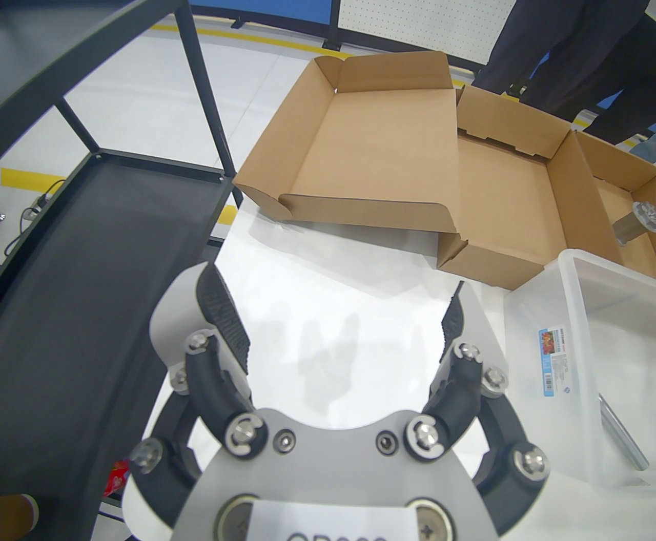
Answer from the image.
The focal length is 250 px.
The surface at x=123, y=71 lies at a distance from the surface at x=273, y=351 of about 212.4 cm.
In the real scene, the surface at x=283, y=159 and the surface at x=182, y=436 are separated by 31.5 cm, point to point.
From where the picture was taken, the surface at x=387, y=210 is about 23.8 cm away.
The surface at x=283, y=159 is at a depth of 32.0 cm.
